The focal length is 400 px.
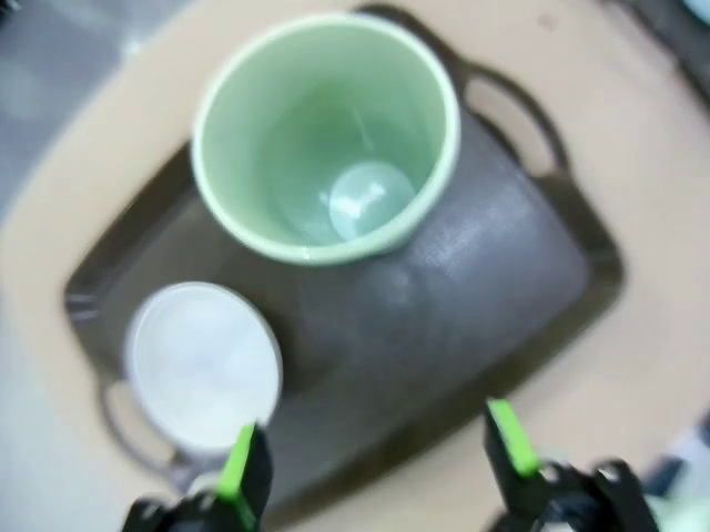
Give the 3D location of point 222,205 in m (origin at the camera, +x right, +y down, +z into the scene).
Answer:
(-0.042, -0.023, 0.127)

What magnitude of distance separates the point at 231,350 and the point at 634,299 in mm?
319

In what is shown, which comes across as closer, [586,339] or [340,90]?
[340,90]

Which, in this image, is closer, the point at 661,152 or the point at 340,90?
the point at 340,90

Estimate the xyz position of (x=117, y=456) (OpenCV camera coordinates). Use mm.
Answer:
(-208, 163, 294)

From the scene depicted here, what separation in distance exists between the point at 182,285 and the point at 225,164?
15.8 cm

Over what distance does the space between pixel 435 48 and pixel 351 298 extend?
20.4cm

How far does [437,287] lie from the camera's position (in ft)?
0.91

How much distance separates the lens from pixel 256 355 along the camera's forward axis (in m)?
0.27

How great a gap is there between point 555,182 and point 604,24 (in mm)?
179

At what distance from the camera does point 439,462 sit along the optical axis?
283 mm

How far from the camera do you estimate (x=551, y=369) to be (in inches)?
10.92

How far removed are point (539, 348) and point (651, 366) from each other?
124 mm

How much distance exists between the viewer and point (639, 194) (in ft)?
0.89

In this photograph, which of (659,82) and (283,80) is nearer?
(283,80)

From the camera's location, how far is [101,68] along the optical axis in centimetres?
28.9

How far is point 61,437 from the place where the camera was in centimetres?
29.7

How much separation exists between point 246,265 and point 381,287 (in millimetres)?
97

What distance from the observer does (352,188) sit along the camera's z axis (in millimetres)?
263

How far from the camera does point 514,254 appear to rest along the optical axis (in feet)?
0.90

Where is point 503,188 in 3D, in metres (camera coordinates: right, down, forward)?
(0.111, -0.062, 0.273)
